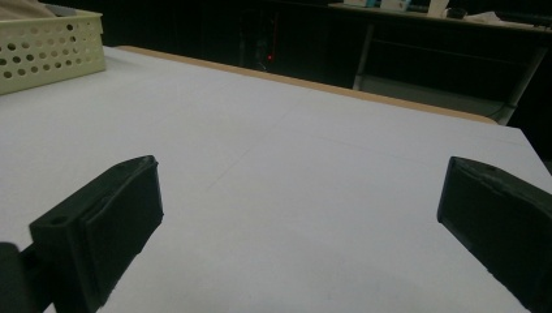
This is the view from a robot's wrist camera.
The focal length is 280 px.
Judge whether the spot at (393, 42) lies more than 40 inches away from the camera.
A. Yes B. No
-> A
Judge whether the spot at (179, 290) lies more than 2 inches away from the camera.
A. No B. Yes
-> B
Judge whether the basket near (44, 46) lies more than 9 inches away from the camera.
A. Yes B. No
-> A
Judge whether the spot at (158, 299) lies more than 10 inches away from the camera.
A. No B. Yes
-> A
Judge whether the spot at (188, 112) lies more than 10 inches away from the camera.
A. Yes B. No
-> A
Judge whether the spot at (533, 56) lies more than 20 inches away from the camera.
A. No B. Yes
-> B
